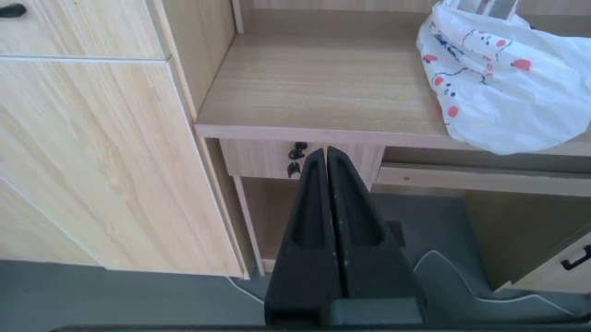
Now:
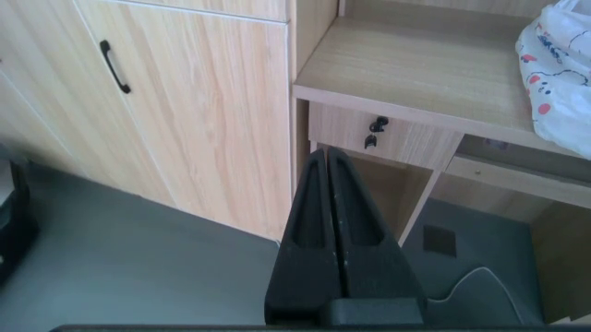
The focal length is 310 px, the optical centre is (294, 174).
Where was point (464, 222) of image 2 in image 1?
[407, 210]
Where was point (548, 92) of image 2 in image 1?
[453, 94]
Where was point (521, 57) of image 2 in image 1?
[423, 57]
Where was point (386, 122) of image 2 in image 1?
[305, 146]
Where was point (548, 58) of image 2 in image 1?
[447, 57]
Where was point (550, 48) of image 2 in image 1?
[447, 47]
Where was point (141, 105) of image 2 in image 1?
[19, 171]
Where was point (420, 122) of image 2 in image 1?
[339, 142]
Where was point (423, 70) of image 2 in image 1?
[333, 83]
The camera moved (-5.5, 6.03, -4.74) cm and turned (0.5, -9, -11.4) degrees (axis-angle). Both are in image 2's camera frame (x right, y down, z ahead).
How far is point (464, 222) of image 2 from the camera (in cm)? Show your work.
In image 1: (407, 210)
Lens distortion: small
With the camera's turn undone = (407, 210) rotated by (-0.5, 9, 11.4) degrees = (455, 244)
Disparity in y = 244 − 222 = 22 px
Pixels from centre = 244 − 174 = 70 px
Depth = (focal length × move down − pixels from centre × move ahead) ÷ disparity = (310 × 6.03 − 70 × (-4.74)) ÷ 22 = (1869.3 − (-331.8)) ÷ 22 = 2201.1 ÷ 22 = 100.0 cm
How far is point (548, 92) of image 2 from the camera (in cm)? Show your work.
In image 1: (453, 94)
Lens distortion: small
With the camera's turn undone = (453, 94) rotated by (-0.5, 9, 11.4) degrees = (534, 130)
Disparity in y = 130 − 92 = 38 px
Pixels from centre = 130 − 174 = -44 px
Depth = (focal length × move down − pixels from centre × move ahead) ÷ disparity = (310 × 6.03 − (-44) × (-4.74)) ÷ 38 = (1869.3 − 208.56) ÷ 38 = 1660.74 ÷ 38 = 43.7 cm
